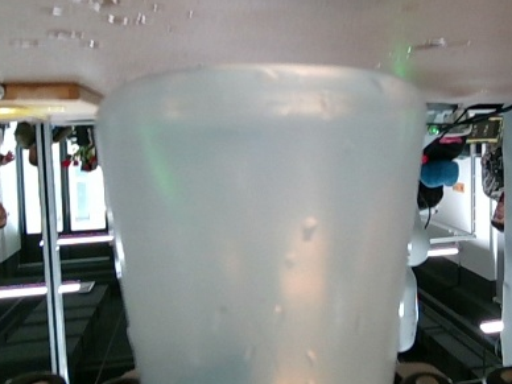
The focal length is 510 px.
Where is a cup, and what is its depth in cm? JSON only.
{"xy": [263, 181], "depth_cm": 10.3}
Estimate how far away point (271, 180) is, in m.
0.103
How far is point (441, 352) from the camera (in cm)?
13.5
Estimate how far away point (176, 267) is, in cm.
10.8
